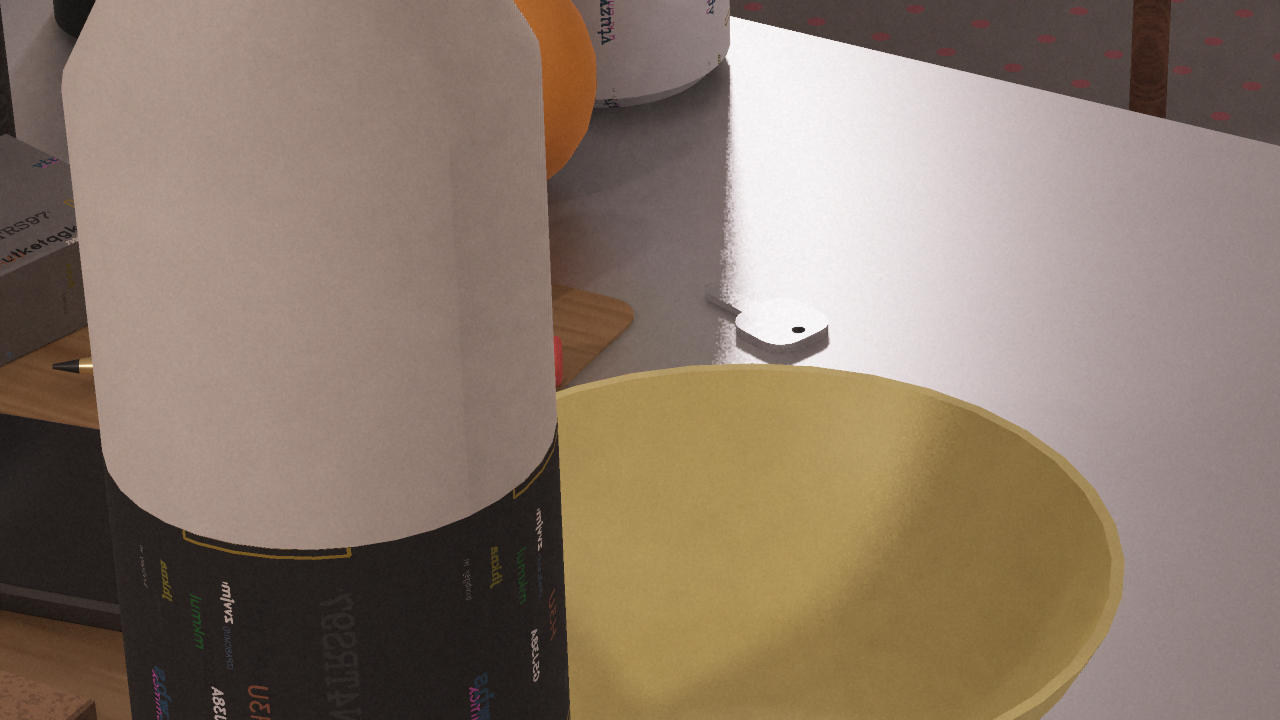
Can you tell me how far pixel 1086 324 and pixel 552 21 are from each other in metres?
0.18

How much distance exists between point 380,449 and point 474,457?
0.02 m

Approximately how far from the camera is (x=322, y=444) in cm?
70.4

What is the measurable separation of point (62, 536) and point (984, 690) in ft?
0.79

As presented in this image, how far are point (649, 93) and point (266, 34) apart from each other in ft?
1.76

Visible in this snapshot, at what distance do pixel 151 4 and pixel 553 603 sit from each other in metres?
0.15

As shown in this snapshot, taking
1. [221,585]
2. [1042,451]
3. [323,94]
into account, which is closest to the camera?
[323,94]

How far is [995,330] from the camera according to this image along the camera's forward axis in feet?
3.57

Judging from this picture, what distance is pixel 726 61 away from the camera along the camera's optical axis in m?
1.24

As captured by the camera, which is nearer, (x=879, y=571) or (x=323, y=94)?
(x=323, y=94)

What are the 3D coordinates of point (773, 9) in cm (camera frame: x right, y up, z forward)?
(10.9, 28.7, 317.8)

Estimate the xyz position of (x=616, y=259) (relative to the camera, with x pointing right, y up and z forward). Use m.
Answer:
(-0.007, 0.029, 1.129)

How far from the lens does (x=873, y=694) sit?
931 millimetres

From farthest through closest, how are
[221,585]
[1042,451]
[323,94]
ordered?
1. [1042,451]
2. [221,585]
3. [323,94]

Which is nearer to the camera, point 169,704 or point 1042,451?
point 169,704

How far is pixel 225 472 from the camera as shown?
2.328ft

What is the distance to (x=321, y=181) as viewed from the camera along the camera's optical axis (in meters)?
0.68

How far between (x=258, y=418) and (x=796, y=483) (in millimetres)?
298

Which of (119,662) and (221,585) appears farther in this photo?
(119,662)

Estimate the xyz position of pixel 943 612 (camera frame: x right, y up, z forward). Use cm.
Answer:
(7.4, -6.2, 94.8)

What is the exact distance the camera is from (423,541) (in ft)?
2.36

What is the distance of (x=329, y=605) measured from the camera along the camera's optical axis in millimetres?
721

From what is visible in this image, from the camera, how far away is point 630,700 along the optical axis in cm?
93.1
